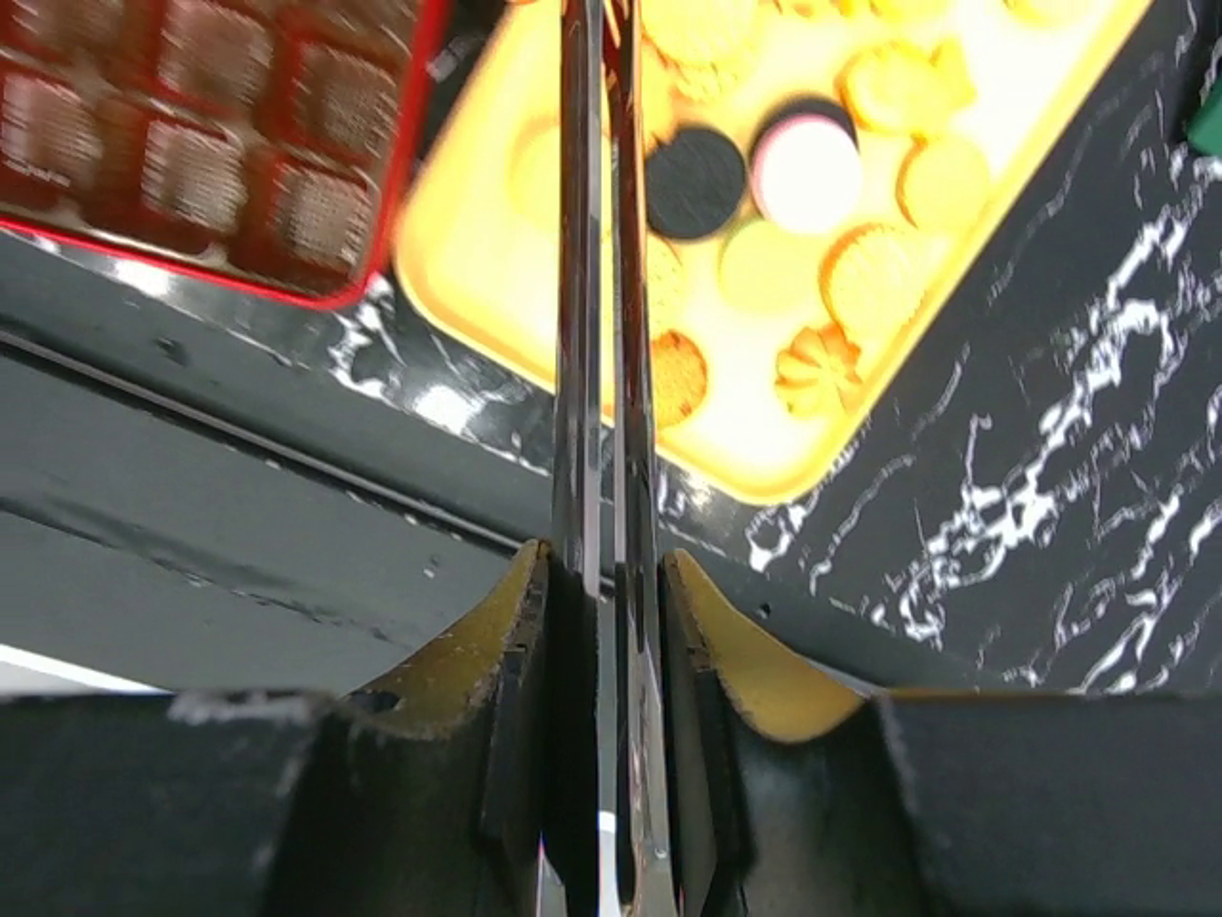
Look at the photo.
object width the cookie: 0.046 metres
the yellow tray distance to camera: 0.364 metres
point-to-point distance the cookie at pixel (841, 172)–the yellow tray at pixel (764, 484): 0.143 metres
